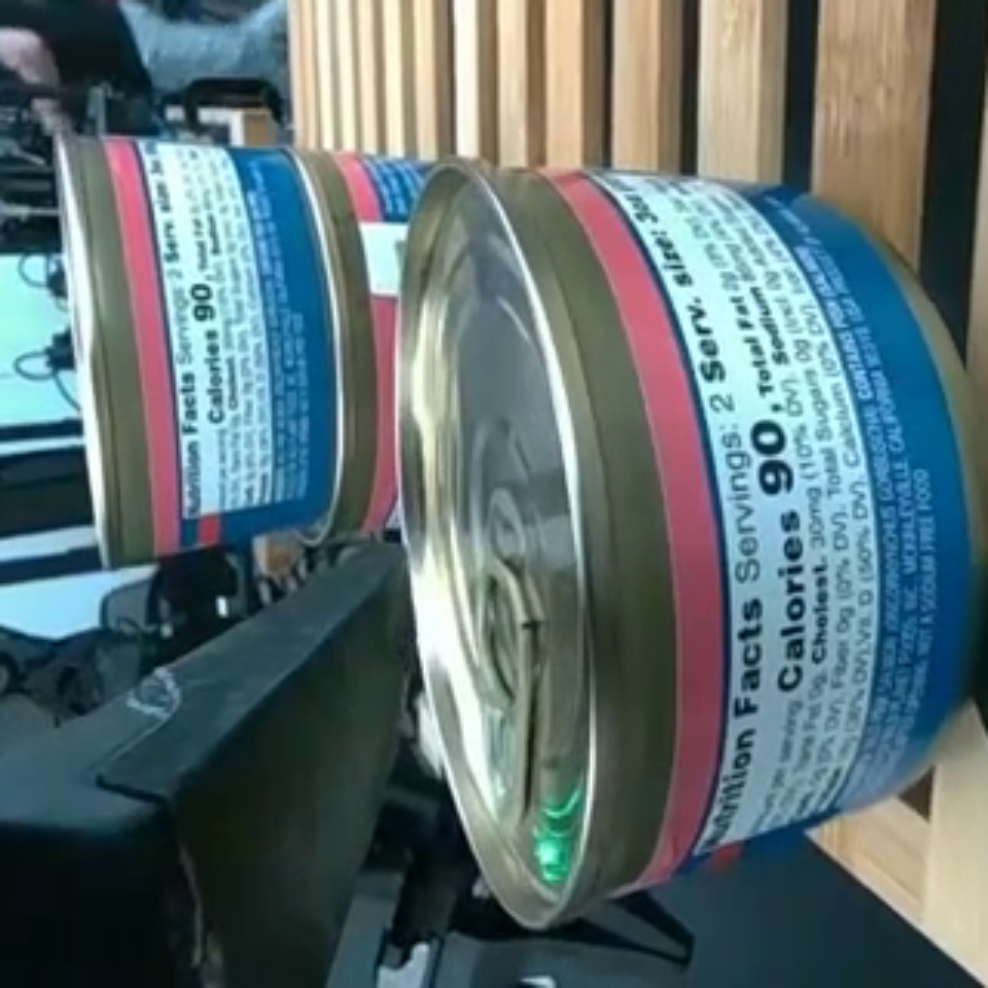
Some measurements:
- the blue-and-red labelled can seen at (683, 507) distance from lens: 89 mm
- the blue-and-red labelled can seen at (683, 507) left-right offset: 5 mm to the left
